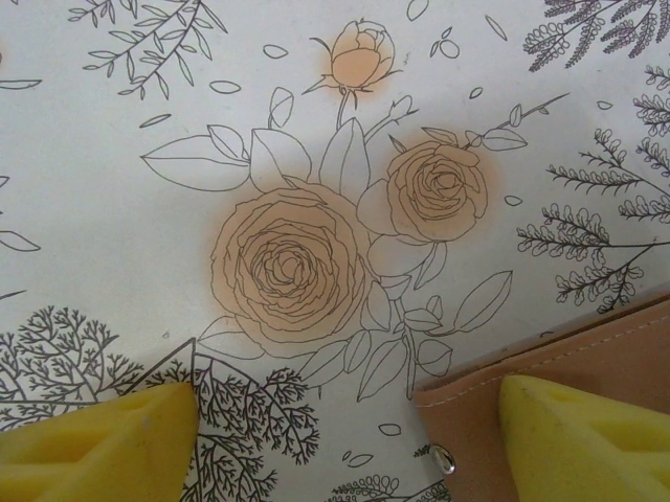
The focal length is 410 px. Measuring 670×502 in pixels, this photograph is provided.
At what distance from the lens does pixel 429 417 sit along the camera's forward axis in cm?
9.6

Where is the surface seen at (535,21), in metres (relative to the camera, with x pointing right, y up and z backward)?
(0.053, 0.063, -0.110)

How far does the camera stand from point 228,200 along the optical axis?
3.93 inches

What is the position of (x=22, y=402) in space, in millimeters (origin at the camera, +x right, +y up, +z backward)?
(-73, -35, -93)

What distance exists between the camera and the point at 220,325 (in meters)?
0.098

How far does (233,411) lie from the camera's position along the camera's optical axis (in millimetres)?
97

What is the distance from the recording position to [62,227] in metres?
0.096

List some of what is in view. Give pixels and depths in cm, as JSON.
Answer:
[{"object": "metal snap stud", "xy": [445, 458], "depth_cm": 9.6}, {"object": "floral tablecloth", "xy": [126, 261], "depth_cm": 9.7}]

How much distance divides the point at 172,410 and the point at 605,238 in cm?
11.3

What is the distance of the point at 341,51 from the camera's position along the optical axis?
0.343ft

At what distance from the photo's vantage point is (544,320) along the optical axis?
0.104 meters

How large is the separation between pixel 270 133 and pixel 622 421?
9.4 centimetres

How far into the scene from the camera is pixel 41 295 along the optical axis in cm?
9.5

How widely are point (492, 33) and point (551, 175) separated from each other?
4.1cm

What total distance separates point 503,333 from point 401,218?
0.128 ft
